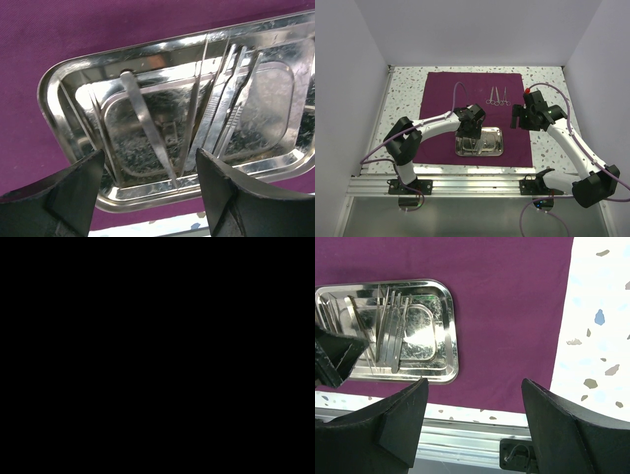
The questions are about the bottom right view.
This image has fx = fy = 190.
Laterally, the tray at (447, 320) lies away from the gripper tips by 4.1 centimetres to the left.
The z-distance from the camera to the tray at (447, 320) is 28.6 centimetres.
